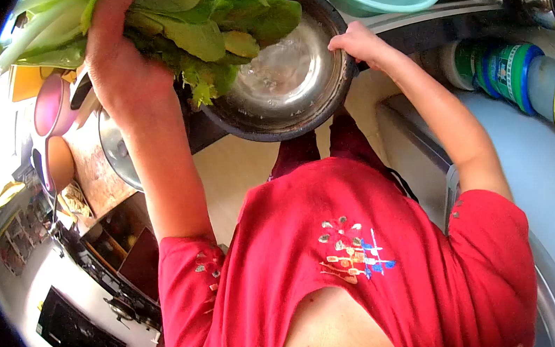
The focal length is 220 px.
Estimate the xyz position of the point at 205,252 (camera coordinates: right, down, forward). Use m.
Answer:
(-0.083, 0.088, 0.222)

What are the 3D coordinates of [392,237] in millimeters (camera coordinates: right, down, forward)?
(106, 62, 175)

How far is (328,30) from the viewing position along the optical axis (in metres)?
0.313

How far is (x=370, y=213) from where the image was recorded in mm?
204

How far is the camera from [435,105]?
0.719ft

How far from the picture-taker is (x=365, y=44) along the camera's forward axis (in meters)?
0.255

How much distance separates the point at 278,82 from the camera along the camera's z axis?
15.95 inches

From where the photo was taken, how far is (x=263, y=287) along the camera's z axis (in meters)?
0.181

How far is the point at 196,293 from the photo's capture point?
187 mm

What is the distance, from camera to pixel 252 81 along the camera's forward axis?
0.405 meters

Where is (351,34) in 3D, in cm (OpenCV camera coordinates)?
(10.6, -21.3, 26.3)

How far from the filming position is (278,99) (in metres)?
0.408
